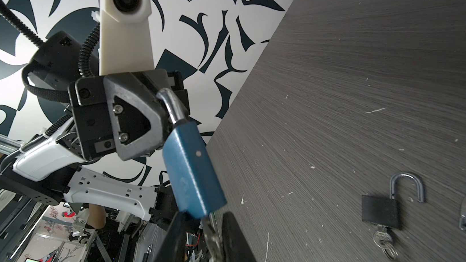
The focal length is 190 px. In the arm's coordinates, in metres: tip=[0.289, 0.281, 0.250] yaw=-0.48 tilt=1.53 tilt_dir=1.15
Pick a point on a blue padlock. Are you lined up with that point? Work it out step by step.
Blue padlock: pixel (197, 189)
Spot straight below the gripper: (202, 220)
Gap right in the image ≈ 0.017 m, after correcting for the viewing angle (in raw pixels, the point is left of the landing spot)
Gap up in the image ≈ -0.001 m
Image right, in the arm's axes = (cos(yaw), sin(yaw)) = (cos(-0.48), sin(-0.48)) = (0.887, -0.462)
Image up, in the arm's axes = (-sin(yaw), cos(yaw)) = (0.462, 0.887)
Move = gap right × image right + gap up × image up = 0.017 × (0.887, -0.462) + (-0.001) × (0.462, 0.887) = (0.015, -0.009) m
New position = tip + move = (0.289, 0.281) + (0.015, -0.009) = (0.304, 0.272) m
Distance to move = √(0.015² + (-0.009)²) = 0.017 m
Lined up (within 0.02 m)? 0.017 < 0.02, so yes
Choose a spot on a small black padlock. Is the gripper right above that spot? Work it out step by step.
Small black padlock: pixel (380, 208)
Spot straight below the gripper: (202, 220)
Gap right in the image ≈ 0.026 m
Gap up in the image ≈ 0.074 m
Image right, in the arm's axes = (cos(yaw), sin(yaw)) = (cos(-0.48), sin(-0.48)) = (0.887, -0.462)
Image up, in the arm's axes = (-sin(yaw), cos(yaw)) = (0.462, 0.887)
Move = gap right × image right + gap up × image up = 0.026 × (0.887, -0.462) + 0.074 × (0.462, 0.887) = (0.057, 0.054) m
New position = tip + move = (0.289, 0.281) + (0.057, 0.054) = (0.346, 0.335) m
Distance to move = √(0.057² + 0.054²) = 0.079 m
Lined up (within 0.02 m)? 0.079 ≥ 0.02, so no
